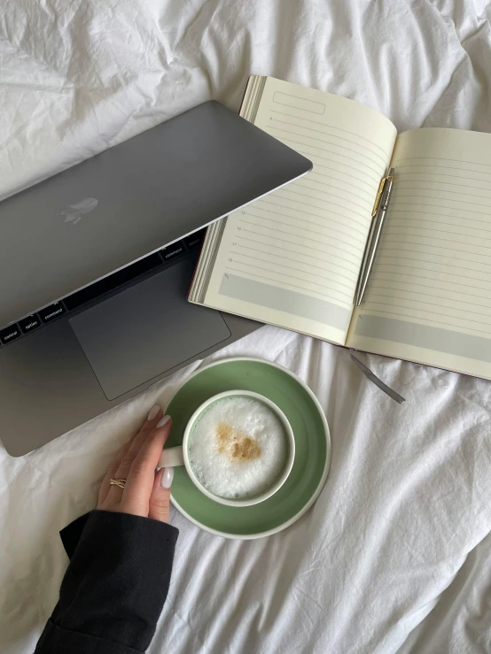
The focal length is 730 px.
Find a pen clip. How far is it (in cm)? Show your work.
Position in the image: (380, 193)
Edges: (371, 216), (391, 168)
Apparent size = √((391 − 371)² + (216 − 168)²) = 52 px
True size ≈ 4.6 cm
Depth = focal length × true size ÷ apparent size = 730 × 4.6 ÷ 52 = 64.6 cm
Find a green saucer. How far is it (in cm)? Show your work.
Position in the image: (304, 449)
Edges: (254, 358), (256, 537)
Apparent size = √((256 − 254)² + (537 − 358)²) = 179 px
True size ≈ 15.5 cm
Depth = focal length × true size ÷ apparent size = 730 × 15.5 ÷ 179 = 63.2 cm
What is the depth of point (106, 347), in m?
0.64
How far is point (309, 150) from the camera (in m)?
0.63
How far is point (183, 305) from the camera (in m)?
0.65
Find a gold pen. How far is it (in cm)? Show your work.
Position in the image: (375, 232)
Edges: (357, 304), (391, 168)
Apparent size = √((391 − 357)² + (304 − 168)²) = 140 px
True size ≈ 12.4 cm
Depth = focal length × true size ÷ apparent size = 730 × 12.4 ÷ 140 = 64.7 cm
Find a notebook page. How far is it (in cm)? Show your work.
Position in the image: (306, 216)
Edges: (274, 322), (340, 99)
Apparent size = √((340 − 274)² + (322 − 99)²) = 233 px
True size ≈ 20.0 cm
Depth = focal length × true size ÷ apparent size = 730 × 20.0 ÷ 233 = 62.7 cm
